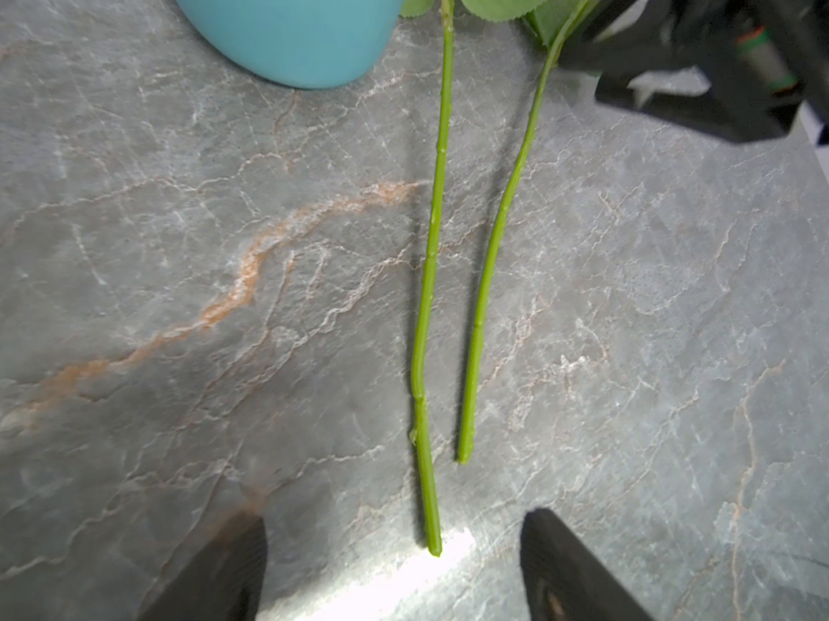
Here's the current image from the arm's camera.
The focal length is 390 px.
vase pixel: (296, 21)
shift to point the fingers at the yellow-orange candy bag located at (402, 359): No yellow-orange candy bag visible
